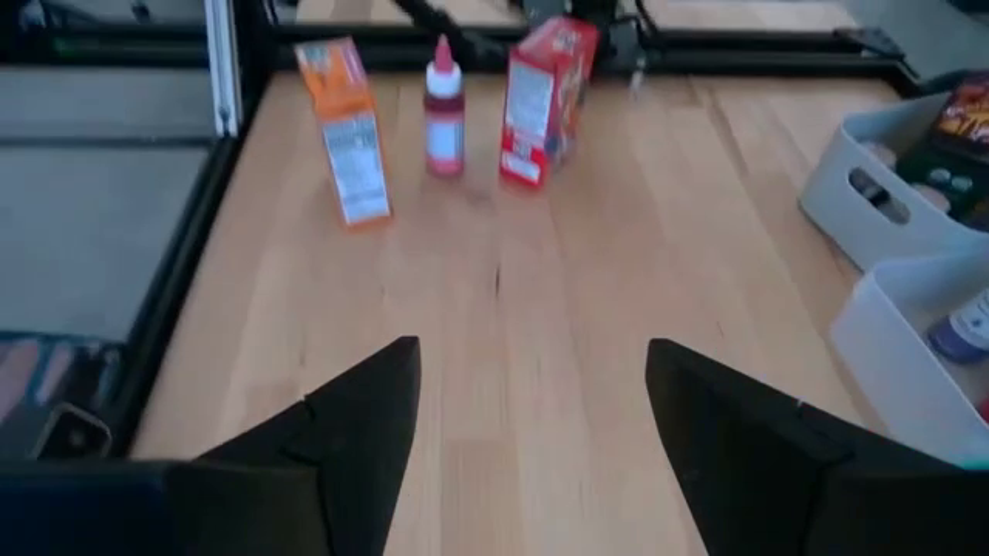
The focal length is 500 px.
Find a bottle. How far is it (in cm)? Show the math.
Position in the image: (444, 124)
Edges: (444, 34), (444, 175)
Size in the image = 175 − 34 = 141 px
Real size ≈ 11.9 cm
Depth = focal length × real size ÷ size in the image = 500 × 11.9 ÷ 141 = 42.2 cm
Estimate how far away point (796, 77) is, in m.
0.587
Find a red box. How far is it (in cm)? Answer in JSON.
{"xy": [544, 99], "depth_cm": 37.7}
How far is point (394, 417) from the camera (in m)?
0.085
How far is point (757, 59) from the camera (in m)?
0.579
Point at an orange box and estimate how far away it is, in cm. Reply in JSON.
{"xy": [348, 130], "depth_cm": 34.3}
